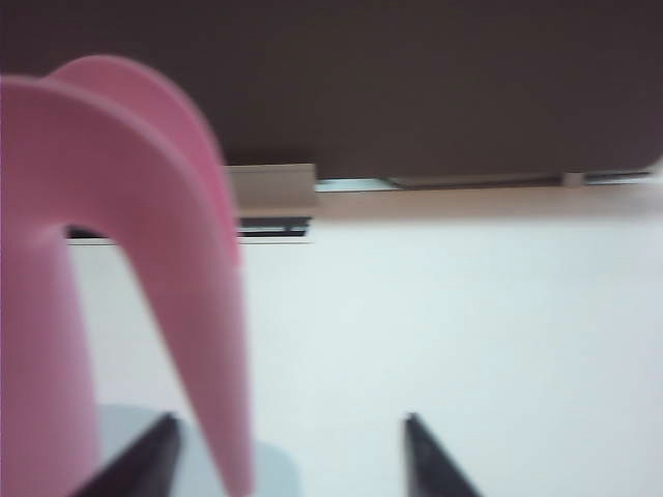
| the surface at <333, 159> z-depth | 59.0 centimetres. |
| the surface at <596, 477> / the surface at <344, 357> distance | 16.1 centimetres. |
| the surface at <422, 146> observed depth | 57.2 centimetres. |
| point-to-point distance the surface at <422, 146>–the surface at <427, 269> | 19.9 centimetres. |
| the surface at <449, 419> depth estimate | 27.6 centimetres. |
